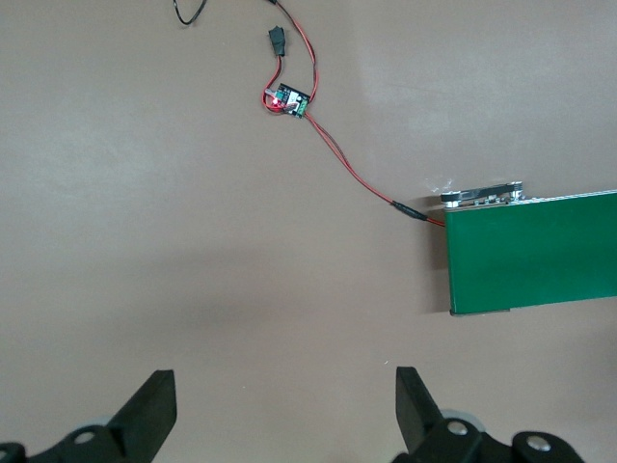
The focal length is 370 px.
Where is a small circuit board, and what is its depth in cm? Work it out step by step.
Location: (290, 98)
Endpoints: (276, 94), (305, 108)
Apparent span = sqrt((305 - 276)**2 + (108 - 94)**2) = 32 px
True span ~ 4.8 cm
Depth = focal length * true span / apparent span = 370 * 4.8 / 32 = 55.5 cm
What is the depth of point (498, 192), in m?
0.528
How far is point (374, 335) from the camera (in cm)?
61.9
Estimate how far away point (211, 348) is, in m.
0.634
